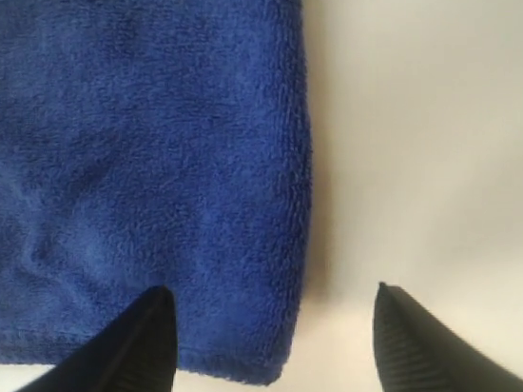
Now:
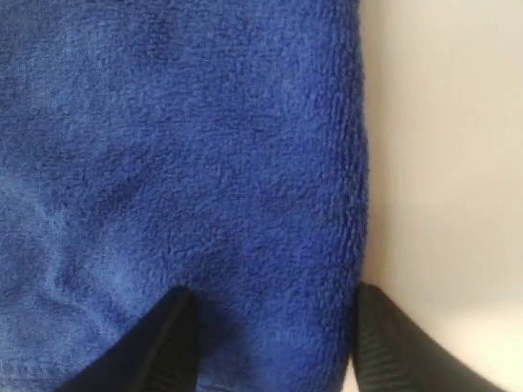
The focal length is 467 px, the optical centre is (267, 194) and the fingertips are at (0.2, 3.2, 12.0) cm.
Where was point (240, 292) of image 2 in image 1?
[200, 261]
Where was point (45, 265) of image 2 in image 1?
[22, 242]
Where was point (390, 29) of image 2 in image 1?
[328, 29]
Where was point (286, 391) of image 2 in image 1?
[241, 344]
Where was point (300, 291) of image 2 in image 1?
[254, 257]
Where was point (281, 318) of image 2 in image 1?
[237, 281]
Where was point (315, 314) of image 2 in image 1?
[266, 276]
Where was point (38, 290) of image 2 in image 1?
[16, 264]
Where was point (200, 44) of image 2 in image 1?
[163, 40]
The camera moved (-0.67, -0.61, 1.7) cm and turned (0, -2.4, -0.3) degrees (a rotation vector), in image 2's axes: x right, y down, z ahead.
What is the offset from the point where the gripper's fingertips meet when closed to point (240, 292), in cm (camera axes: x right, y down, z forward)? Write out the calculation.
Match in image 1: (200, 261)
Lens distortion: small
Without the rotation = (200, 261) rotated by (0, 2.4, 0.3) degrees = (220, 260)
Parallax in y = 260 − 292 = -32 px
Pixels from centre = 260 − 194 = 66 px
Depth = (focal length × move down − pixels from centre × move ahead) ÷ parallax = (467 × (-0.61) − 66 × 1.7) ÷ (-32) = (-284.87 − 112.2) ÷ (-32) = -397.07 ÷ (-32) = 12.4 cm
Right of the camera = (x − centre x) × depth ÷ focal length = (240 − 267) × 12.4 ÷ 467 = -0.7 cm
Down from the camera = (y − centre y) × depth ÷ focal length = (292 − 194) × 12.4 ÷ 467 = 2.6 cm
Offset = (right, down, depth) − fingertips = (-0.7, 2.6, 12.4) − (0.2, 3.2, 12.0) = (-0.9, -0.6, 0.4) cm
Would closing now pinch that exact spot? maybe
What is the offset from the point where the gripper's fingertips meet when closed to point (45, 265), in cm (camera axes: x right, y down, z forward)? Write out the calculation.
Match in image 1: (22, 242)
Lens distortion: small
Without the rotation = (22, 242) rotated by (0, 2.4, 0.3) degrees = (46, 240)
Parallax in y = 240 − 265 = -25 px
Pixels from centre = 240 − 194 = 46 px
Depth = (focal length × move down − pixels from centre × move ahead) ÷ parallax = (467 × (-0.61) − 46 × 1.7) ÷ (-25) = (-284.87 − 78.2) ÷ (-25) = -363.07 ÷ (-25) = 14.5 cm
Right of the camera = (x − centre x) × depth ÷ focal length = (45 − 267) × 14.5 ÷ 467 = -6.9 cm
Down from the camera = (y − centre y) × depth ÷ focal length = (265 − 194) × 14.5 ÷ 467 = 2.2 cm
Offset = (right, down, depth) − fingertips = (-6.9, 2.2, 14.5) − (0.2, 3.2, 12.0) = (-7.1, -1.0, 2.5) cm
Would closing now pinch that exact spot? no
